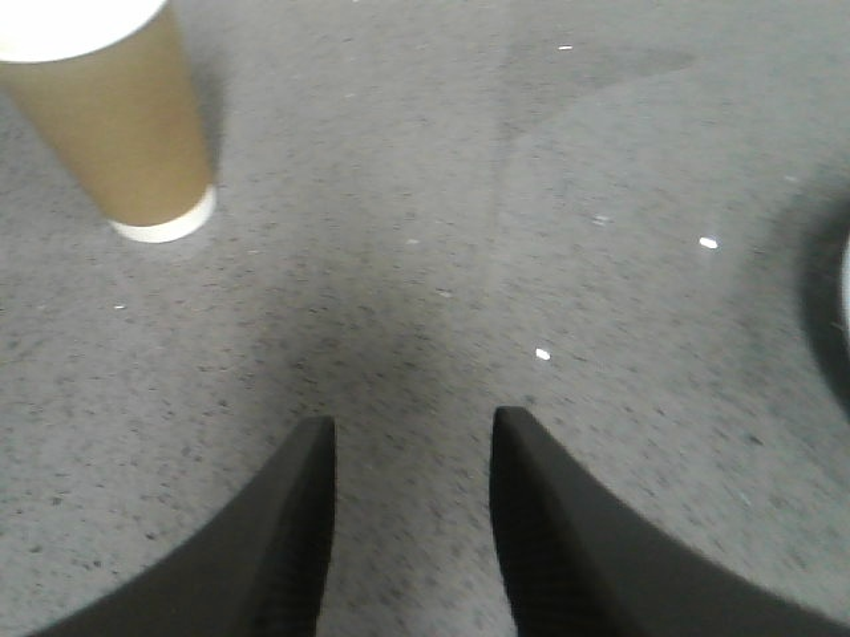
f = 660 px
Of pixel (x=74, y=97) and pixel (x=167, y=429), pixel (x=167, y=429) is lower.
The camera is 0.282 metres above the table.
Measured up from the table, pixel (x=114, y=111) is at 0.098 metres.
